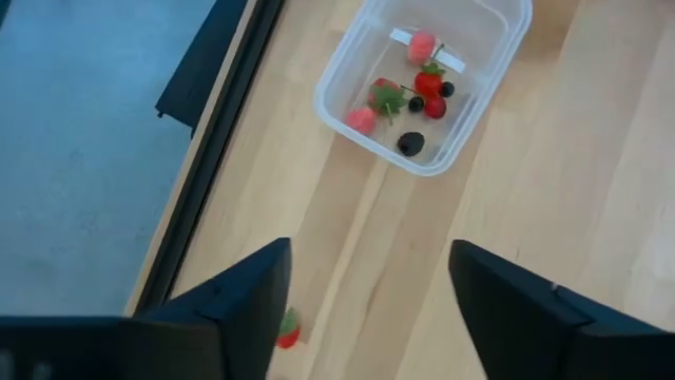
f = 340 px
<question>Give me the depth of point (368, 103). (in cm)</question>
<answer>35.3 cm from the camera.</answer>
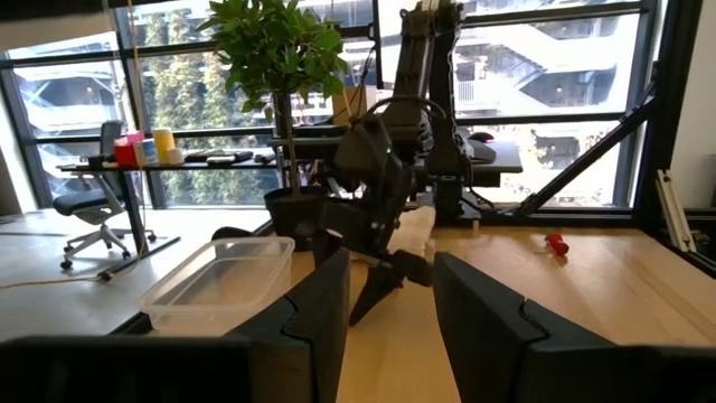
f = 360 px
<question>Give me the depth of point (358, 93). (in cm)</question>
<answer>130.1 cm from the camera.</answer>
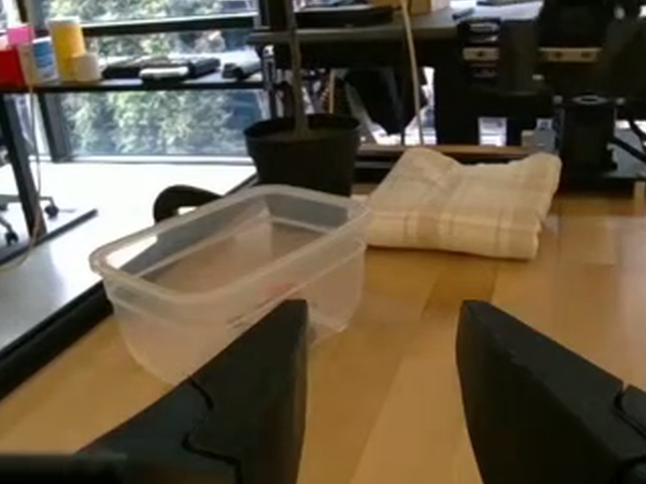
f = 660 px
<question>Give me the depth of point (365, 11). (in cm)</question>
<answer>119.2 cm from the camera.</answer>
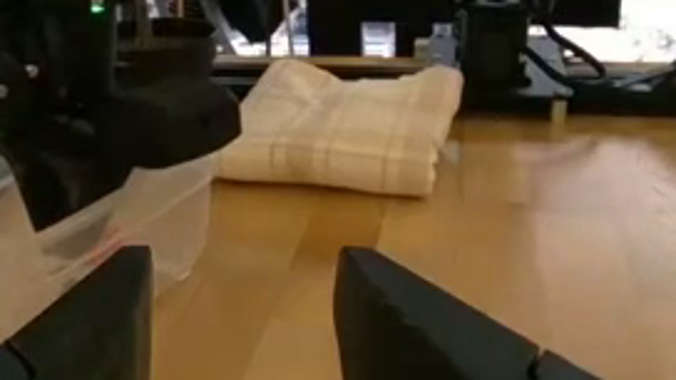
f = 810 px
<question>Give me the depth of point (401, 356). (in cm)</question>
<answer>8.6 cm from the camera.</answer>
